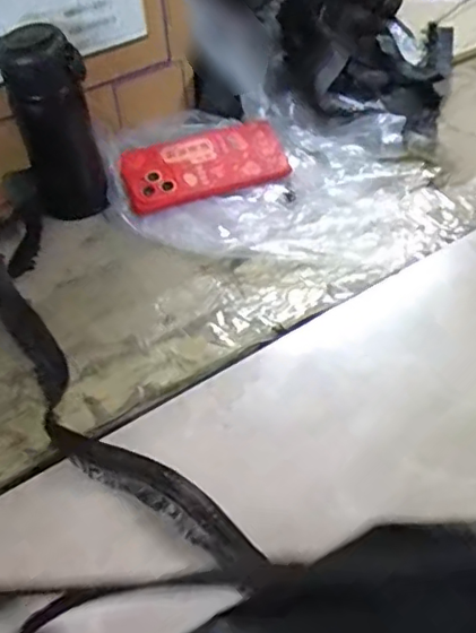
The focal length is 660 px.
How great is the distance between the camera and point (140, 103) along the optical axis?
27.27 inches

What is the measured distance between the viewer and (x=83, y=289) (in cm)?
57.9

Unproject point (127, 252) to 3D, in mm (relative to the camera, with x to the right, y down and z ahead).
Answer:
(-101, -57, 610)

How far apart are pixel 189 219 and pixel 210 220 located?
23 mm

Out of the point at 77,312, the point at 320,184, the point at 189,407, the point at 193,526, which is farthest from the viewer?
the point at 320,184

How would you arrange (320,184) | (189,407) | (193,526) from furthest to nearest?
(320,184) → (189,407) → (193,526)

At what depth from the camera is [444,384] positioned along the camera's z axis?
0.471 meters

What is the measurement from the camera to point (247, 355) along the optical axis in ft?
1.668

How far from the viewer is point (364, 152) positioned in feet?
2.215

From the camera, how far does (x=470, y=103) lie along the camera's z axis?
75.2cm

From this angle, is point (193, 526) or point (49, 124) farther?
point (49, 124)

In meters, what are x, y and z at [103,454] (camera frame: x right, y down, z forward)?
(-0.090, 0.093, 0.439)

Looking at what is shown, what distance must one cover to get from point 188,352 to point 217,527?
15.9 centimetres

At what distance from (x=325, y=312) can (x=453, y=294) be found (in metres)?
0.108

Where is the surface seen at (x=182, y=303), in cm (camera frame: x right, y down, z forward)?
(-4.7, -1.0, 56.3)

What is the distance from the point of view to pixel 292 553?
403 mm

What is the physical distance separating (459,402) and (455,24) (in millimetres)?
601

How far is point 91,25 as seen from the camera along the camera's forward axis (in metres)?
0.615

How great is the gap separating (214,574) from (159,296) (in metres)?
0.257

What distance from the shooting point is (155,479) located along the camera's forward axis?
42.7 cm

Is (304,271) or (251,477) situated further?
(304,271)

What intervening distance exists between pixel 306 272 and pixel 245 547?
259 millimetres

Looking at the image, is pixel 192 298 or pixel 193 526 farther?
pixel 192 298
